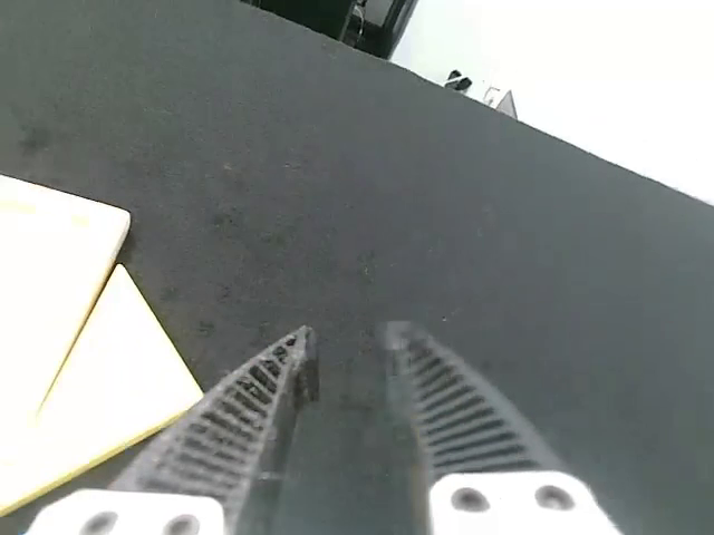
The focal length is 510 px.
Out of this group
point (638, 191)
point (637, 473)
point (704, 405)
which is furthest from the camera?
point (638, 191)

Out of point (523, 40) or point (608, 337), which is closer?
point (608, 337)

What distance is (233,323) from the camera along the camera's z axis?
8.42 inches

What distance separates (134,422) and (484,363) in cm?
16.2

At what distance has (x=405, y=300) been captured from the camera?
0.26 m

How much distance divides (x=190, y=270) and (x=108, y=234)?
3.5 cm

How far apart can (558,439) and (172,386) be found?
180 mm

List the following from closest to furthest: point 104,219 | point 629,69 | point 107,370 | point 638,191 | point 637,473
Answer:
point 107,370 → point 104,219 → point 637,473 → point 638,191 → point 629,69

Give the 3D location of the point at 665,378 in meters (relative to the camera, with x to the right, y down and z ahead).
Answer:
(0.187, 0.070, 0.302)

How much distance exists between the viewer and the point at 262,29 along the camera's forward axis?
35.8cm

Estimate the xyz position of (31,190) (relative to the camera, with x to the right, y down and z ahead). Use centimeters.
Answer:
(-13.3, -2.9, 21.3)

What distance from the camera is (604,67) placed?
110.1 centimetres

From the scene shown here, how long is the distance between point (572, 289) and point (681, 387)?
83mm

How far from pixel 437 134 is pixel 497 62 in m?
0.99

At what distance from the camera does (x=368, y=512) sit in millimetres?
191

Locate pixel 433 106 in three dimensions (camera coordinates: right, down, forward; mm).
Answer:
(63, -116, 383)

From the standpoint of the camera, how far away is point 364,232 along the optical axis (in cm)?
27.6

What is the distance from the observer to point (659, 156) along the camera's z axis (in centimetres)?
107.6

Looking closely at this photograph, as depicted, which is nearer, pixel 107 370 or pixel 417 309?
pixel 107 370

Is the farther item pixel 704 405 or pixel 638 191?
pixel 638 191

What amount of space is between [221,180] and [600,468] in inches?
9.21

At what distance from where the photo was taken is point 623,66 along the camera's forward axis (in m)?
1.08

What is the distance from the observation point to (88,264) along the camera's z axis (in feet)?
0.65
